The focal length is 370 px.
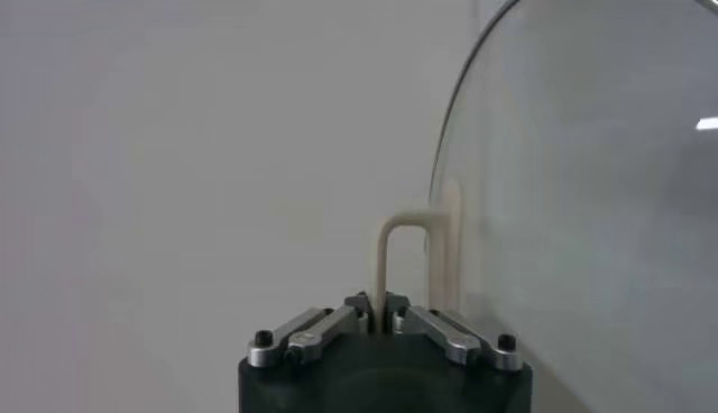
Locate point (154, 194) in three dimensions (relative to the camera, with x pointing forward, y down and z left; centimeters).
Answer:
(47.5, -2.3, 26.4)

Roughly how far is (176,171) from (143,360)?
24.9 cm

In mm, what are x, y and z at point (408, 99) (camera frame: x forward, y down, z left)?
(456, -139, -61)

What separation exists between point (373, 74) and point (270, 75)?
0.129m

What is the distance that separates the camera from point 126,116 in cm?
47.7

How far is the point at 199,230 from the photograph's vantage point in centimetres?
47.2

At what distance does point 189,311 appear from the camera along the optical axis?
473 millimetres

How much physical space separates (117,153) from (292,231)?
25.2 centimetres

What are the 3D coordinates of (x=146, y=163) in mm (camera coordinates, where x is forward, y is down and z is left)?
(475, -64, 275)

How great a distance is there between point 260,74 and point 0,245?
0.409 metres

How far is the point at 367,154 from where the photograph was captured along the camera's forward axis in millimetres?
458

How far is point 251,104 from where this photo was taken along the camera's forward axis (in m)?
0.468

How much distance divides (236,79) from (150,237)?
231 millimetres

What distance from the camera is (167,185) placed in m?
0.474

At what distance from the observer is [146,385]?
0.475 metres

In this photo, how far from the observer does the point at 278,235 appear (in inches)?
18.34

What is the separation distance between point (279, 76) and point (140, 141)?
0.200m

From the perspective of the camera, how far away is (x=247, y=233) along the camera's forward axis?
1.536ft
